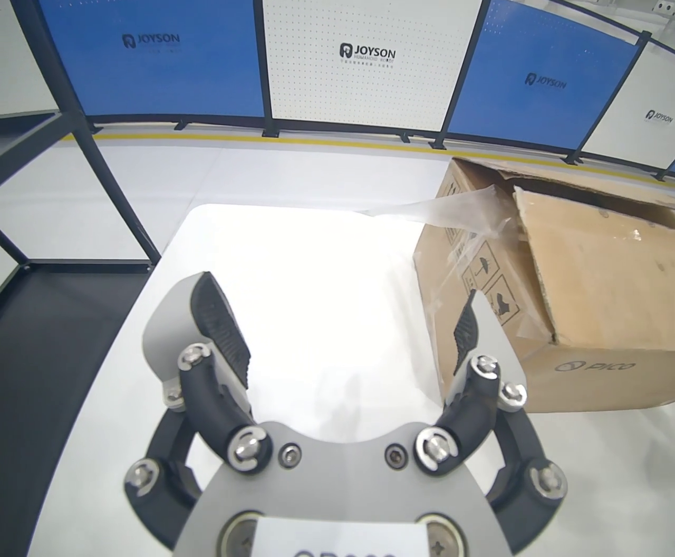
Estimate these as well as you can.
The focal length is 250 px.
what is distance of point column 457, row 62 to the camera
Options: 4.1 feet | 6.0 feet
6.0 feet
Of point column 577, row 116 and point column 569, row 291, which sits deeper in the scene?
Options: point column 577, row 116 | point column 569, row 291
point column 577, row 116
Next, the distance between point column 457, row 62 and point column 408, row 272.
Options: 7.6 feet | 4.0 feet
7.6 feet
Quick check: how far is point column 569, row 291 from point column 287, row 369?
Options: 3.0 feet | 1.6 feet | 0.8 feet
0.8 feet
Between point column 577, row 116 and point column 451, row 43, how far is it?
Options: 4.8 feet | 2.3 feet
4.8 feet
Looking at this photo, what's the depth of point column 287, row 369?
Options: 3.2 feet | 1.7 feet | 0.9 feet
0.9 feet
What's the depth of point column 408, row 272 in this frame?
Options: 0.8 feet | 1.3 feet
1.3 feet
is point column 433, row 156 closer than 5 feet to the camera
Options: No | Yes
No
